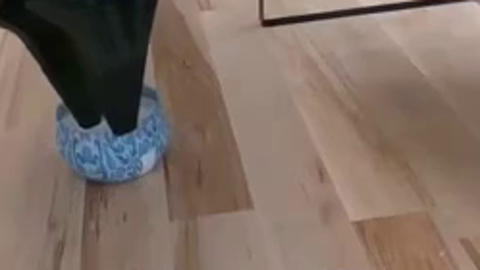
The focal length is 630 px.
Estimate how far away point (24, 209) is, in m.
0.339
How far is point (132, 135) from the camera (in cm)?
33.1
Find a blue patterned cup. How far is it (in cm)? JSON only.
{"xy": [108, 159], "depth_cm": 33.2}
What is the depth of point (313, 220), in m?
0.312
